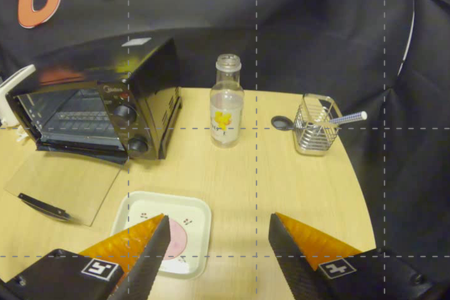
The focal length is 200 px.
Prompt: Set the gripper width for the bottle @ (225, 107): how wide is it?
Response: around 5.8 cm

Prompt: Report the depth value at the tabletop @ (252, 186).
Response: around 34.3 cm

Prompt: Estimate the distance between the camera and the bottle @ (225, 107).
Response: around 34.1 cm

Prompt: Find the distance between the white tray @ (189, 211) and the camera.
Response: around 30.5 cm

